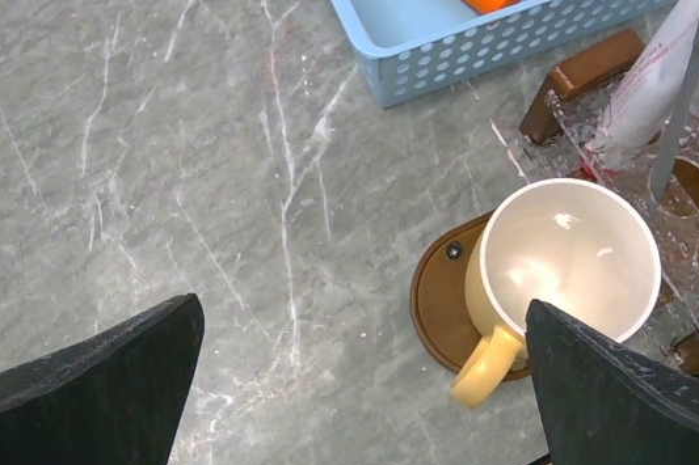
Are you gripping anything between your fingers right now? No, there is nothing held between my fingers.
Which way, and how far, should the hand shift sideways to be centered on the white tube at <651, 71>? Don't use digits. right: five inches
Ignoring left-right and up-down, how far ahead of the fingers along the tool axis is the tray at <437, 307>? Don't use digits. four inches
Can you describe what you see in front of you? I'm looking down at a grey, marble-patterned surface with white veins. On the right, a mug sits on a brown base beside a clear and brown holder with a white tube-like item in it, and a blue perforated basket is at the top. My two dark gripper fingers show at the bottom edge.
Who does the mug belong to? I can't tell from the photo.
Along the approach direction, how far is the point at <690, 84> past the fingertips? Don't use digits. five inches
